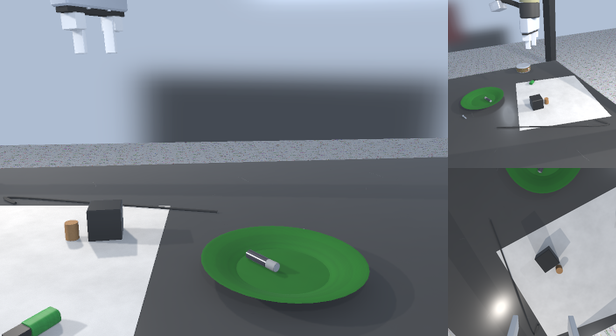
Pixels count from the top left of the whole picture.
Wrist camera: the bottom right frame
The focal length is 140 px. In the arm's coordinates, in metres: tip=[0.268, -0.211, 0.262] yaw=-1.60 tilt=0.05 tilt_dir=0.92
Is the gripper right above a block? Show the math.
Block: at (547, 259)
Going straight down, the gripper lands at: (546, 261)
Gap right in the image ≈ 0.002 m
Gap up in the image ≈ 0.004 m
Image right, in the arm's axes = (cos(yaw), sin(yaw)) = (cos(-1.60), sin(-1.60)) = (-0.029, -1.000)
Image up, in the arm's axes = (-sin(yaw), cos(yaw)) = (1.000, -0.029)
Move = gap right · image right + gap up · image up = 0.002 · (-0.029, -1.000) + 0.004 · (1.000, -0.029) = (0.004, -0.002) m
Target = tip + move = (0.268, -0.211) + (0.004, -0.002) = (0.272, -0.213) m
Length of the move = √(0.004² + (-0.002)²) = 0.004 m
Lined up (within 0.02 m)? 0.004 < 0.02, so yes
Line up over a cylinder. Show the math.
Cylinder: at (558, 269)
Going straight down, the gripper lands at: (546, 261)
Gap right in the image ≈ 0.031 m
Gap up in the image ≈ -0.027 m
Image right, in the arm's axes = (cos(yaw), sin(yaw)) = (cos(-1.60), sin(-1.60)) = (-0.029, -1.000)
Image up, in the arm's axes = (-sin(yaw), cos(yaw)) = (1.000, -0.029)
Move = gap right · image right + gap up · image up = 0.031 · (-0.029, -1.000) + (-0.027) · (1.000, -0.029) = (-0.028, -0.030) m
Target = tip + move = (0.268, -0.211) + (-0.028, -0.030) = (0.240, -0.241) m
Length of the move = √((-0.028)² + (-0.030)²) = 0.041 m
Lined up to begin with (within 0.02 m)? 0.041 ≥ 0.02, so no
